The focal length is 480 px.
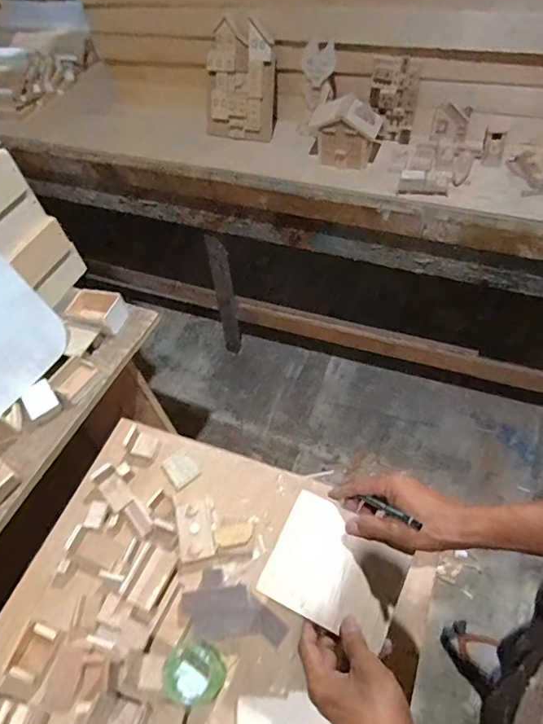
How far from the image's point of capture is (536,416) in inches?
61.61

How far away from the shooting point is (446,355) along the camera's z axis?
4.993 ft

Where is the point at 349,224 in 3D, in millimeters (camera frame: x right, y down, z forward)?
(196, -345, 1203)

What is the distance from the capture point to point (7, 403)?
0.814 m

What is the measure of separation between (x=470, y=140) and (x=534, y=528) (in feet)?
3.638

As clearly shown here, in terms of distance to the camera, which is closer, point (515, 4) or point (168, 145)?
point (515, 4)

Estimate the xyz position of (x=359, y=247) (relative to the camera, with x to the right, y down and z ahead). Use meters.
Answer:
(0.234, -0.305, 1.274)

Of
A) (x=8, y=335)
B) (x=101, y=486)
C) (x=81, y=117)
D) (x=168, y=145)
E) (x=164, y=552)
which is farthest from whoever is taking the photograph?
(x=81, y=117)

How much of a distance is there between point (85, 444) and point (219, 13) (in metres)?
1.238

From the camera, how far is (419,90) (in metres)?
1.193

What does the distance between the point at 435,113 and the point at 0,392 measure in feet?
3.856

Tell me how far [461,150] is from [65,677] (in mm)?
1311

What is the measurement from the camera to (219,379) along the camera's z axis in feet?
5.781

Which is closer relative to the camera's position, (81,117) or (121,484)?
(121,484)

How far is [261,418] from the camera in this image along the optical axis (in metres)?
1.673

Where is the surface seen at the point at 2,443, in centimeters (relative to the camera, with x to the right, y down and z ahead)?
(-42.9, 13.0, 76.5)

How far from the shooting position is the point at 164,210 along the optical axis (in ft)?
4.815

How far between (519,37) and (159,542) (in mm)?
1282

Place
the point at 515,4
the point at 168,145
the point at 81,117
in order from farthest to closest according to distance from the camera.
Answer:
the point at 81,117 > the point at 168,145 > the point at 515,4

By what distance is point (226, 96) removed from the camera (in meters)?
1.314

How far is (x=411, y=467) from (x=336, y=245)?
2.427 ft

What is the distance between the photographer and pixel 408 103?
1.210m
